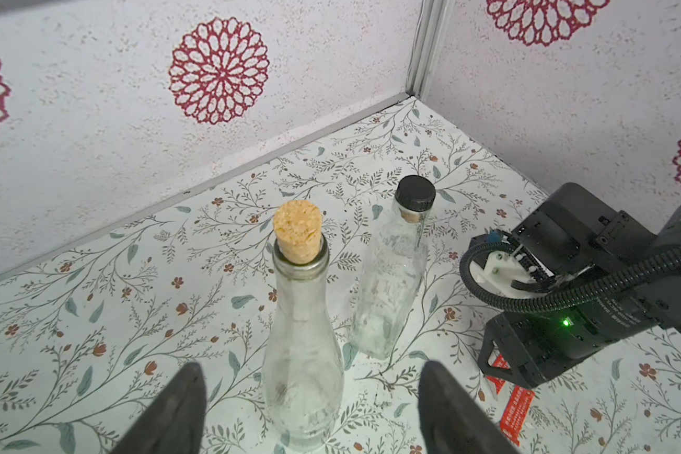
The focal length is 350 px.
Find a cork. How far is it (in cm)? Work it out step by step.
Location: (297, 216)
Endpoints: (297, 200), (297, 264)
Size in the image = 264 - 200 = 64 px
Real size ≈ 2.8 cm
Depth = focal length · real size / size in the image = 350 · 2.8 / 64 = 15.3 cm
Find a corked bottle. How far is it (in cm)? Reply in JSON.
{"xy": [301, 371], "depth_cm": 24.2}
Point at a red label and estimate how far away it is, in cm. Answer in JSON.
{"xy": [514, 417], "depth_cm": 39.5}
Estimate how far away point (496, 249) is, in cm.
30.5
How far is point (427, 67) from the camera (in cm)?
79.3
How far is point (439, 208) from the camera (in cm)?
58.6
